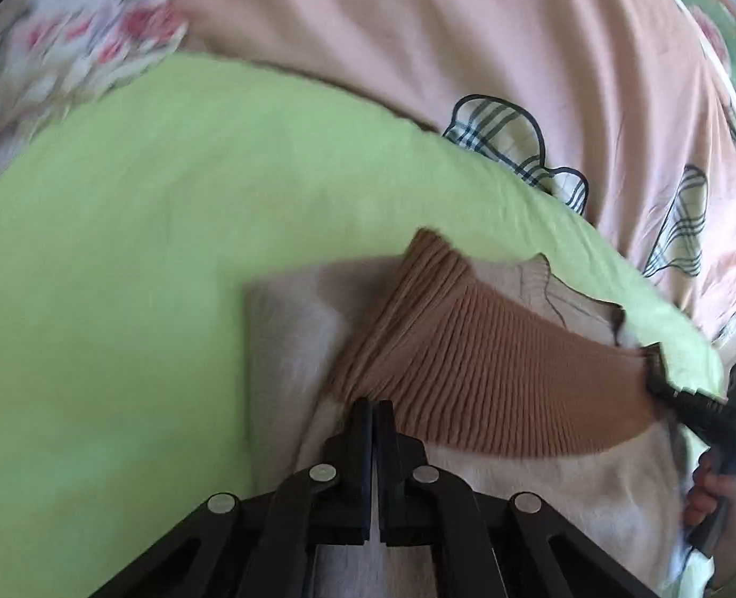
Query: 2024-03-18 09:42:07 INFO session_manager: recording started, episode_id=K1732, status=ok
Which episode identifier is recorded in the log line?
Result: K1732
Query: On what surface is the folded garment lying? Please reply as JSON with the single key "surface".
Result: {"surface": "light green cloth"}
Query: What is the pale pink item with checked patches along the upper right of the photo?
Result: It is a piece of draped fabric.
Query: Say the depth of the light green cloth near (113,286). Use centimeters. Just the number.
Result: 9.8
Query: Give me the range from the camera to the point at (440,268). Use centimeters. Just the number.
Result: 13.7
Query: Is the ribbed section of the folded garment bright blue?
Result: No, the ribbed section of the garment is brown rather than bright blue.
